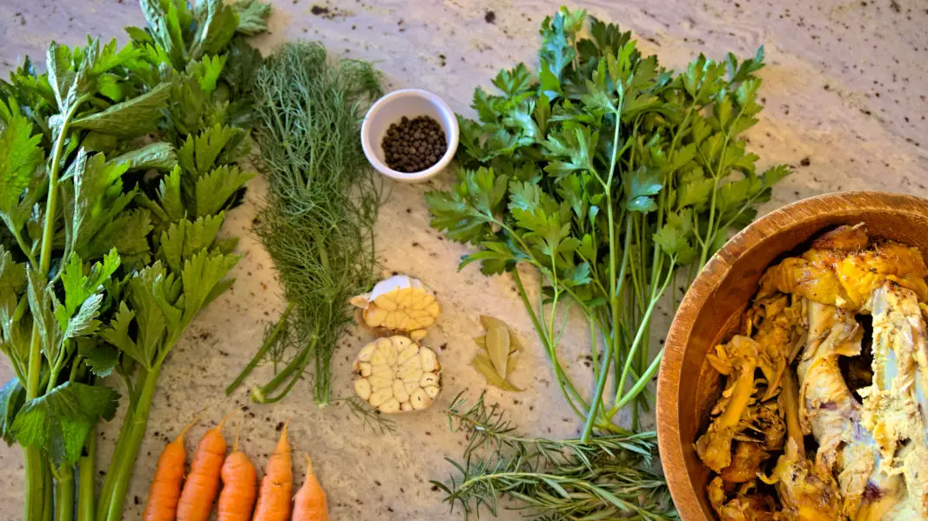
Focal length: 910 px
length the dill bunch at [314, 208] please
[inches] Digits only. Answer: 9.9
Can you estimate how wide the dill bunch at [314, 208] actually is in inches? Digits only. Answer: 3.2
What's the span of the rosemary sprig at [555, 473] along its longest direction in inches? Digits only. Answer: 5.9
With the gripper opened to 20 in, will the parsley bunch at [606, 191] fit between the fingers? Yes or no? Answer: yes
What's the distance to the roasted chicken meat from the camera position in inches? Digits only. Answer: 21.3
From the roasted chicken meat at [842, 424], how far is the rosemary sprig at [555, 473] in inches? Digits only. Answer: 7.1
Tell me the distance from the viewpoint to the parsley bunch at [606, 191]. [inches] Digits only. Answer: 22.7
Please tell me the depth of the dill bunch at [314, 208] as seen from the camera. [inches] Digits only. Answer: 25.0
